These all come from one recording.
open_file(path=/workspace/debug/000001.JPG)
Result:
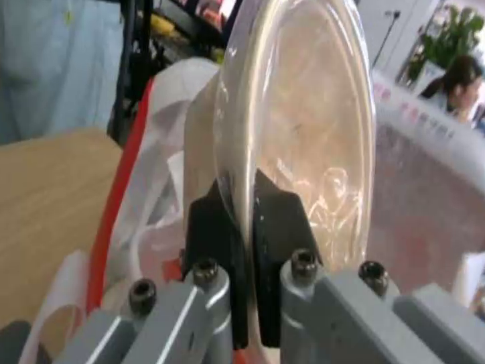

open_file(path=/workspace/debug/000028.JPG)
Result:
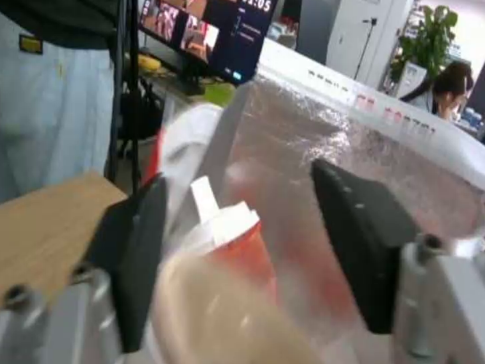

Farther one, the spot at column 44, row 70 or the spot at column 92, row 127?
the spot at column 92, row 127
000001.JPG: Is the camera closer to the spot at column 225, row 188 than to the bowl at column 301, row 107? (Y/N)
Y
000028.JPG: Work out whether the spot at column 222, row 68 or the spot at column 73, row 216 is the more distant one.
the spot at column 222, row 68
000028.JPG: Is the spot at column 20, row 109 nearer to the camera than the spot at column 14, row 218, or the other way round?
the spot at column 14, row 218
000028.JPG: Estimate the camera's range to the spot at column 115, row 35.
approximately 80.9 centimetres
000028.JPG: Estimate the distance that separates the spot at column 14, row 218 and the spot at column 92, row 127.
approximately 42.3 centimetres
